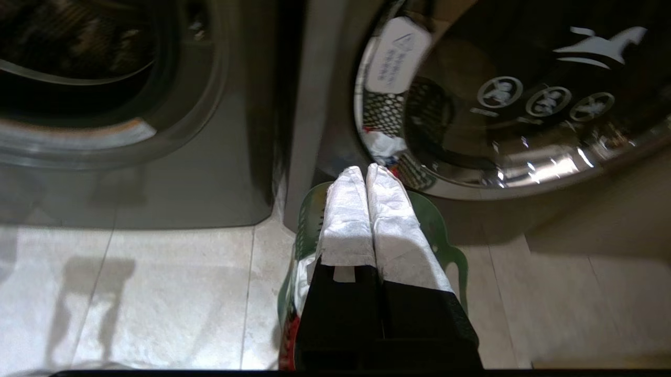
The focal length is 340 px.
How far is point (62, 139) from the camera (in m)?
0.562
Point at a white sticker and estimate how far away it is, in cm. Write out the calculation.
Location: (396, 54)
Edges: (379, 92), (414, 22)
Span in the image = √((414 − 379)² + (92 − 22)²) = 78 px
Physical span ≈ 9.6 cm
Distance = focal length × physical span ÷ span in the image = 340 × 9.6 ÷ 78 = 41.8 cm
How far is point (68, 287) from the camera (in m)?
0.738
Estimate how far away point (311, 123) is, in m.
0.534
